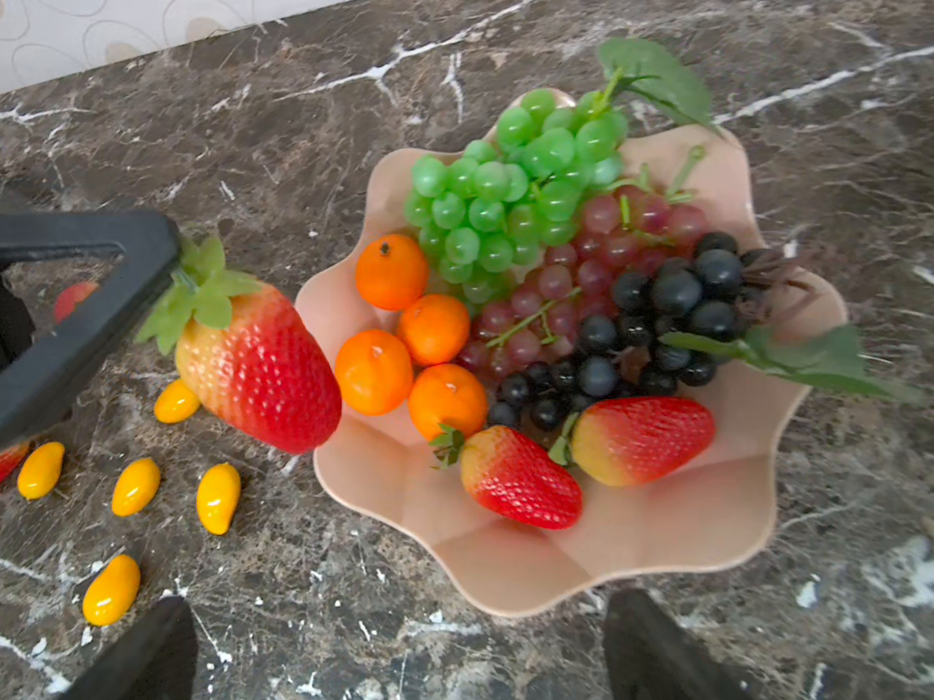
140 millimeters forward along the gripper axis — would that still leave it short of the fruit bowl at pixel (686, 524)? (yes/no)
No.
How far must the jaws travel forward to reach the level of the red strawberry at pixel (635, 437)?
4.6 inches forward.
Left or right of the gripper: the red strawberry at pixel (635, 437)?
Right, as far as I can tell.
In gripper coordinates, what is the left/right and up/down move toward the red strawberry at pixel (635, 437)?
You'd move 4.1 inches right and 2.1 inches down.
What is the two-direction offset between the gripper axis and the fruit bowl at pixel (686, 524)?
Shift 4.7 inches right and 3.0 inches down.
